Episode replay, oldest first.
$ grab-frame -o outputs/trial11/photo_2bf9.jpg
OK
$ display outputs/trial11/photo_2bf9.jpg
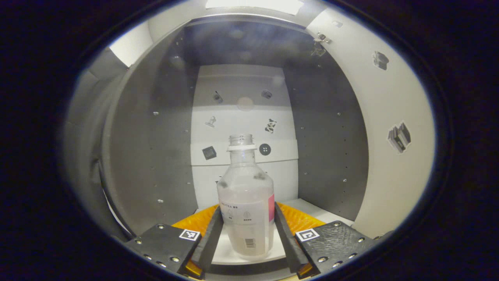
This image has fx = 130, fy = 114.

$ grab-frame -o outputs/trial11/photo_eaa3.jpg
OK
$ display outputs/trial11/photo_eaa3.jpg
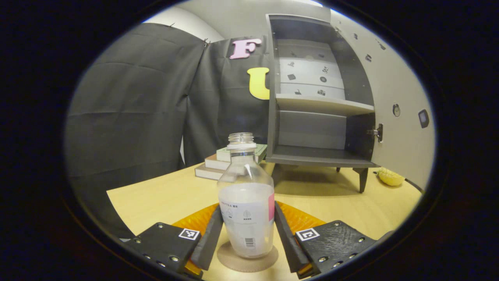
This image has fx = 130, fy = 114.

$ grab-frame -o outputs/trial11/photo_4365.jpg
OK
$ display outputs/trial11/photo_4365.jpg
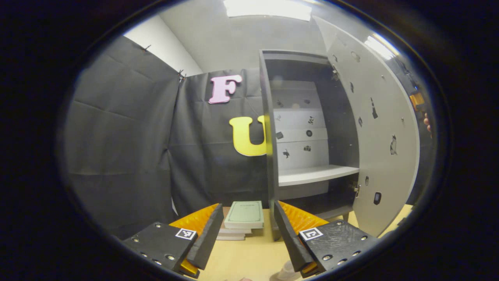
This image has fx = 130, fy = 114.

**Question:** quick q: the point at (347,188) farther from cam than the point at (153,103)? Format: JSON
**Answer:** {"estimate": false}

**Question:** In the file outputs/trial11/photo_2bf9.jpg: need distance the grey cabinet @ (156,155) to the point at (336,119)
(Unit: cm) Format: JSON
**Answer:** {"estimate_cm": 38.1}

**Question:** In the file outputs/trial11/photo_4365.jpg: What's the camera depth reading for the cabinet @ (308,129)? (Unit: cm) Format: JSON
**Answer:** {"estimate_cm": 69.5}

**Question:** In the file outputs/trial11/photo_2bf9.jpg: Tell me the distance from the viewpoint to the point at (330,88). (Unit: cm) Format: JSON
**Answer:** {"estimate_cm": 23.0}

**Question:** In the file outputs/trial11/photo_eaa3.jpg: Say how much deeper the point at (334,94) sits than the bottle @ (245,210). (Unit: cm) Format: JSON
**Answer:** {"estimate_cm": 42.6}

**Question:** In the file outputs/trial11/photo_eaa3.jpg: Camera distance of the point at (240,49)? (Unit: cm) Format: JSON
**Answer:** {"estimate_cm": 88.9}

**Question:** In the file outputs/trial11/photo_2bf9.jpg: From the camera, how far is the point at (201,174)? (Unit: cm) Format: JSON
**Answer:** {"estimate_cm": 37.9}

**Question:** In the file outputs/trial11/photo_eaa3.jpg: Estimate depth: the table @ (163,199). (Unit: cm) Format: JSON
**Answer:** {"estimate_cm": 29.2}

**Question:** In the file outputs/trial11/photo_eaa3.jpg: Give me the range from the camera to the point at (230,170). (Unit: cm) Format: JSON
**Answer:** {"estimate_cm": 12.1}

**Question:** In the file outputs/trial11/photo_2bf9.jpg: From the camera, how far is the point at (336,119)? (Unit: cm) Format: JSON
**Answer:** {"estimate_cm": 23.3}

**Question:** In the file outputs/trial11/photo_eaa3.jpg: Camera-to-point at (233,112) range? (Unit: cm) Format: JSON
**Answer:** {"estimate_cm": 94.1}

